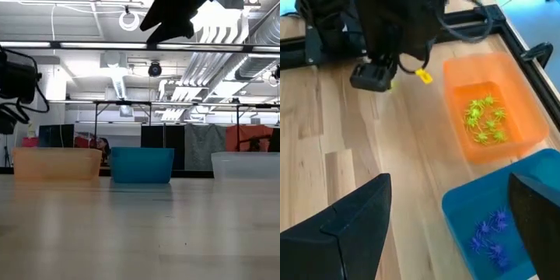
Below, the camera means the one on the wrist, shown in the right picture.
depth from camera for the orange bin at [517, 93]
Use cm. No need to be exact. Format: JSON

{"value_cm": 46}

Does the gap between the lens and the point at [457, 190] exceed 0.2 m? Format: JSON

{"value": true}

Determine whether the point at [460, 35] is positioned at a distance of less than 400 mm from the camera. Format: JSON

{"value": false}

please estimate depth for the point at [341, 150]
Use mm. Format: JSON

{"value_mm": 433}

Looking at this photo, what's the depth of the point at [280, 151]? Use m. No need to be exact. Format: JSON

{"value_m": 0.43}

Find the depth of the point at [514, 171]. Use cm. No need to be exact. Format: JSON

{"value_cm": 36}

